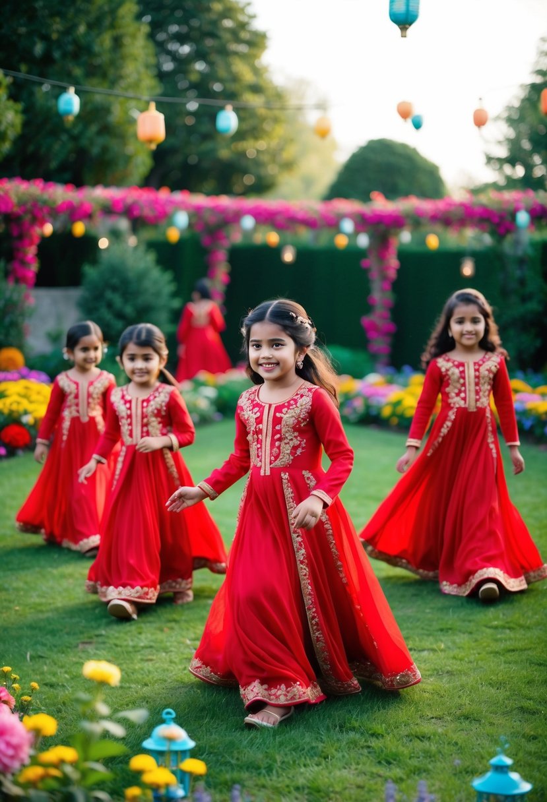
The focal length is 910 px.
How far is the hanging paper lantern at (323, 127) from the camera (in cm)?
901.6
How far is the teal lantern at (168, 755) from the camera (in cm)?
262.2
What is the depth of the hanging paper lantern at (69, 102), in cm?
787.1
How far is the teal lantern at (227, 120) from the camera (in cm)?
829.7
